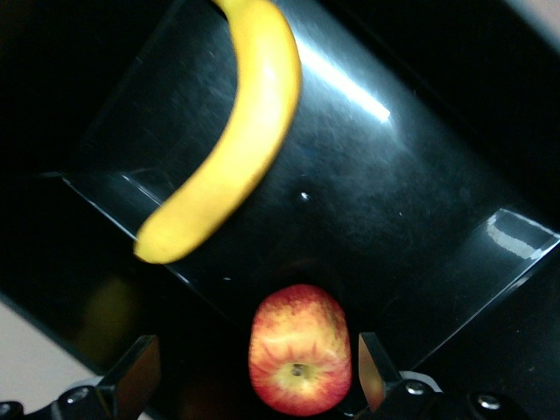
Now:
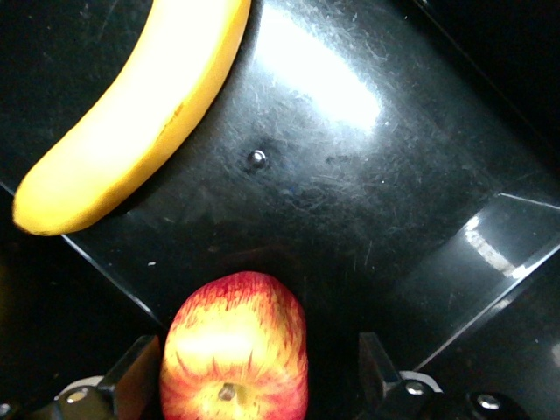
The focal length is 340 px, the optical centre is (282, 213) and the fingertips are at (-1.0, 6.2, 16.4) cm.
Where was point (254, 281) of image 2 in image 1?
[308, 292]
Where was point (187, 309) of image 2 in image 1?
[263, 314]
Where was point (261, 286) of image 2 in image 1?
[314, 296]
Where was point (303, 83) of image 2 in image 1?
[337, 144]
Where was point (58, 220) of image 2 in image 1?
[168, 253]
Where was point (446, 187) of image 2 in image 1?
[449, 216]
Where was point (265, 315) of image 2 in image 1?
[321, 317]
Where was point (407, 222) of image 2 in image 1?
[420, 243]
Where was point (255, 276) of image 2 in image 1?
[308, 288]
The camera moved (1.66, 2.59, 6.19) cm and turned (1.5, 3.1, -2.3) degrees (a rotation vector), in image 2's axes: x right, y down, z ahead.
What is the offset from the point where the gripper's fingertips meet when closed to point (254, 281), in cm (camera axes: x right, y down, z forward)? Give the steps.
In image 1: (308, 292)
Lens distortion: small
Corrected for the turn = (308, 292) rotated by (-1.5, -3.1, 2.3) degrees = (286, 302)
Parallax in x = 286 − 254 = 32 px
Pixels from centre = 286 − 282 = 4 px
Depth = (focal length × move right − pixels from centre × move ahead) / parallax = (340 × 1.66 − 4 × 6.19) / 32 = (564.4 − 24.76) / 32 = 539.64 / 32 = 16.9 cm
Right of the camera = (x − centre x) × depth / focal length = (254 − 282) × 16.9 / 340 = -1.4 cm
Down from the camera = (y − centre y) × depth / focal length = (281 − 213) × 16.9 / 340 = 3.4 cm
Offset = (right, down, depth) − fingertips = (-1.4, 3.4, 16.9) − (-1.0, 6.2, 16.4) = (-0.4, -2.8, 0.5) cm
Between the fingers? no
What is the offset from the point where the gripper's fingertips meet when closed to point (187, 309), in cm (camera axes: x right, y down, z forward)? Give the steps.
In image 1: (263, 314)
Lens distortion: small
Corrected for the turn = (263, 314) rotated by (-1.5, -3.1, 2.3) degrees = (240, 323)
Parallax in x = 240 − 187 = 53 px
Pixels from centre = 240 − 282 = -42 px
Depth = (focal length × move right − pixels from centre × move ahead) / parallax = (340 × 1.66 − (-42) × 6.19) / 53 = (564.4 − (-259.98)) / 53 = 824.38 / 53 = 15.6 cm
Right of the camera = (x − centre x) × depth / focal length = (187 − 282) × 15.6 / 340 = -4.4 cm
Down from the camera = (y − centre y) × depth / focal length = (309 − 213) × 15.6 / 340 = 4.4 cm
Offset = (right, down, depth) − fingertips = (-4.4, 4.4, 15.6) − (-1.0, 6.2, 16.4) = (-3.4, -1.8, -0.8) cm
Between the fingers? no
